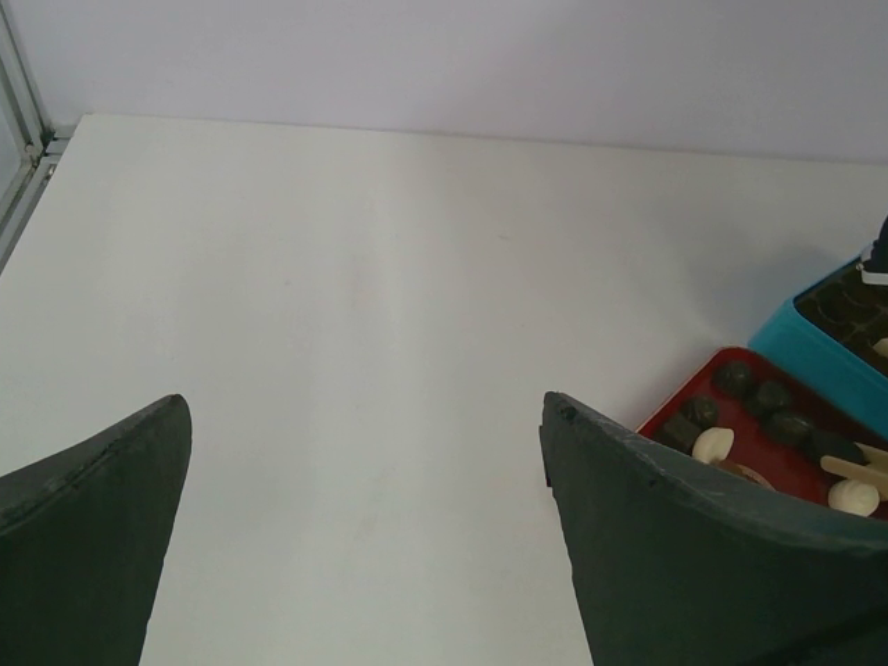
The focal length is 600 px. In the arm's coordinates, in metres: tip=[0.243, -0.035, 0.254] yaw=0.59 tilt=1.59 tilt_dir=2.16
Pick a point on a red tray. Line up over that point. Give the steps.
Red tray: at (762, 454)
Going straight down, the gripper lands at: (330, 651)
Gap right in the image ≈ 0.322 m
Gap up in the image ≈ 0.138 m
Image right, in the arm's axes = (cos(yaw), sin(yaw)) = (cos(0.59), sin(0.59)) = (0.831, 0.556)
Image up, in the arm's axes = (-sin(yaw), cos(yaw)) = (-0.556, 0.831)
Move = gap right × image right + gap up × image up = 0.322 × (0.831, 0.556) + 0.138 × (-0.556, 0.831) = (0.191, 0.294) m
Goal = tip + move = (0.243, -0.035) + (0.191, 0.294) = (0.434, 0.259) m
Length of the move = √(0.191² + 0.294²) = 0.351 m
Lined up to begin with (within 0.02 m)? 0.351 ≥ 0.02, so no
